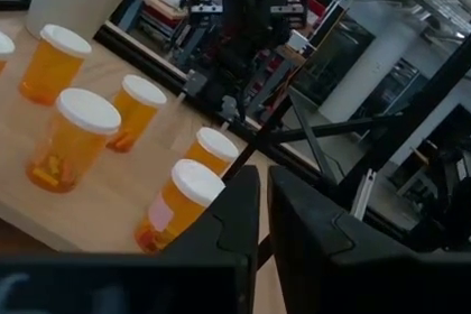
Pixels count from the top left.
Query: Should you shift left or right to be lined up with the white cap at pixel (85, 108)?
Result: left
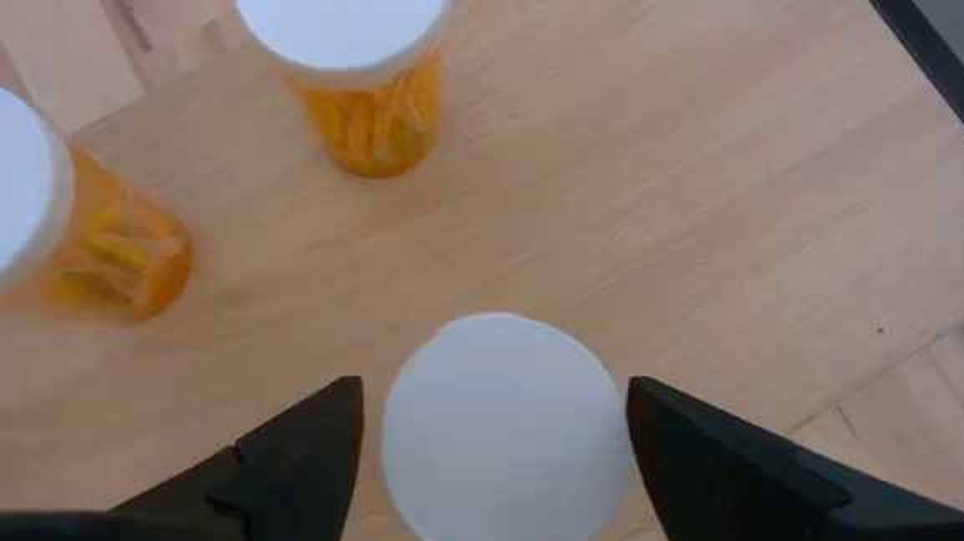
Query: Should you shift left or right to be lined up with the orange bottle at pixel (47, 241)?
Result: left
